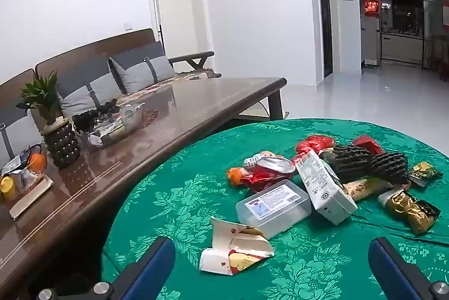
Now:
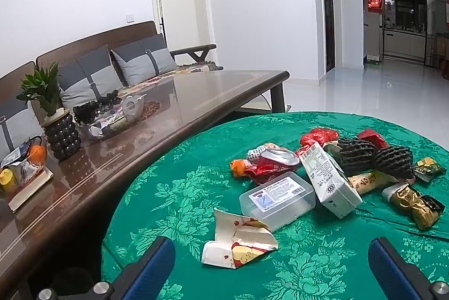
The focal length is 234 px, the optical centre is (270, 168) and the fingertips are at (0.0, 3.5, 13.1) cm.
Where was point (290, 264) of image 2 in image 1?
[286, 270]
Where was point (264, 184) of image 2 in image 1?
[260, 192]
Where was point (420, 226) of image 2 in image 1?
[415, 231]
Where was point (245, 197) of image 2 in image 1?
[242, 205]
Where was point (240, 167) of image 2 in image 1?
[236, 175]
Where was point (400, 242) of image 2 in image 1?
[396, 246]
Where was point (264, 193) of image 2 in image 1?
[260, 201]
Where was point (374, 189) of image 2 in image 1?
[370, 195]
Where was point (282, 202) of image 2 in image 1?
[277, 209]
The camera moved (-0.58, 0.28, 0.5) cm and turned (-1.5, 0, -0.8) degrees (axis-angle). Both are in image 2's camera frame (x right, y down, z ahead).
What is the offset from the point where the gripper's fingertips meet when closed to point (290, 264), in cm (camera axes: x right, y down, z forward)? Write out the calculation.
Match in image 1: (286, 270)
Lens distortion: small
Without the rotation = (286, 270) rotated by (1.5, 0, 0.8) degrees = (284, 263)
Shift in x = 284 - 290 = -6 px, too small to triangulate
Estimated depth ~ 24.7 cm
Right of the camera ~ 2.2 cm
Down from the camera ~ 10.7 cm
Offset = (right, down, depth) - fingertips = (2.2, 10.7, 24.7) - (0.0, 3.5, 13.1) = (2.2, 7.2, 11.6) cm
Is that point where the fingertips would close? no
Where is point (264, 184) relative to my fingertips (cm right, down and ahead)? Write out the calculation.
Match in image 1: (260, 192)
Lens distortion: small
Without the rotation = (260, 192) rotated by (1.5, 0, 0.8) degrees = (260, 186)
Shift in x = 260 - 264 = -4 px, too small to triangulate
Estimated depth ~ 32.1 cm
Right of the camera = (x - centre x) * depth / focal length = (264 - 270) * 32.1 / 234 = -0.8 cm
Down from the camera = (y - centre y) * depth / focal length = (184 - 168) * 32.1 / 234 = 2.2 cm
Offset = (right, down, depth) - fingertips = (-0.8, 2.2, 32.1) - (0.0, 3.5, 13.1) = (-0.8, -1.3, 19.0) cm
Is that point where the fingertips would close? no
